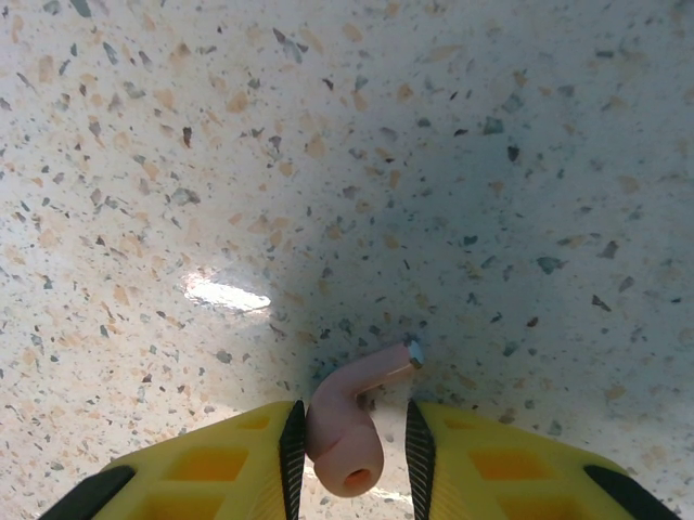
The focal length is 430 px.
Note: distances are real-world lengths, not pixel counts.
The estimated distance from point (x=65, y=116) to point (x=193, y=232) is 0.034 m.
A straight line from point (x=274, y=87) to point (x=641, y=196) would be 0.065 m long.
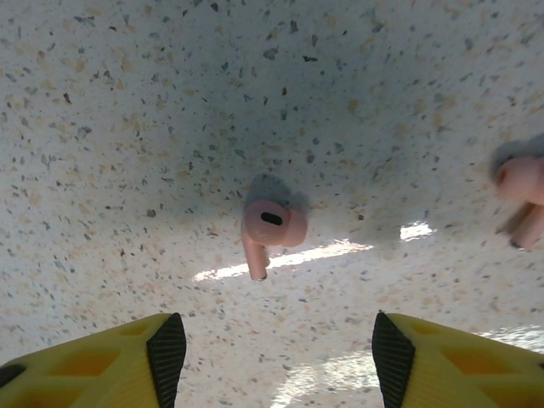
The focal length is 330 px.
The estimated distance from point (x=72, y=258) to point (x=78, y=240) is 0.010 m.
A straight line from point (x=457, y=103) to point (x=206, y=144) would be 0.080 m long.
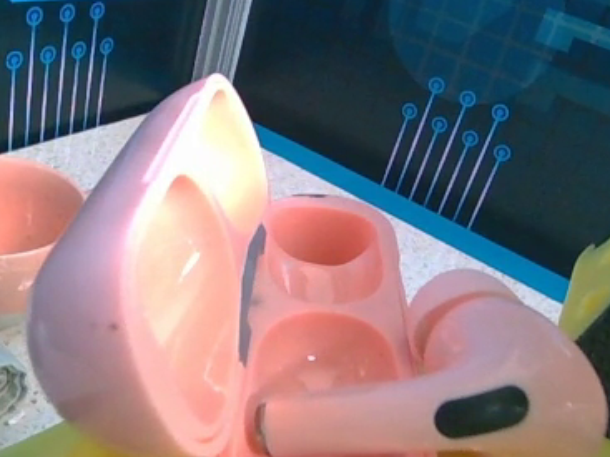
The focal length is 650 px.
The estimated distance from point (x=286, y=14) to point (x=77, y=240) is 0.730 m.
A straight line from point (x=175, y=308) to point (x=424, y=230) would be 0.660 m long.
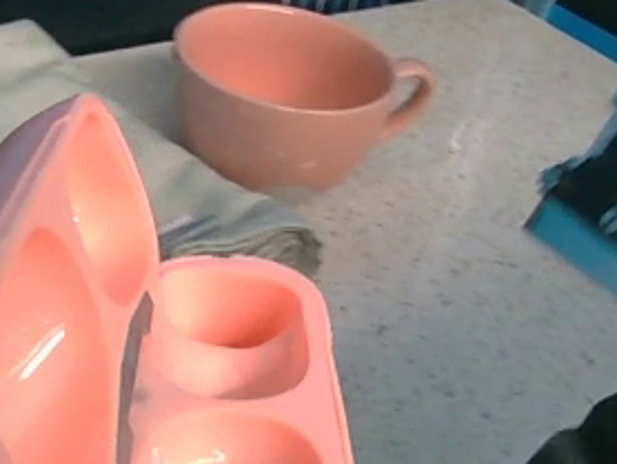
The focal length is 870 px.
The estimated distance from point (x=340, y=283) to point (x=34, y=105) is 0.187 m.
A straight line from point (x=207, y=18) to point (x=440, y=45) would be 0.272 m long.
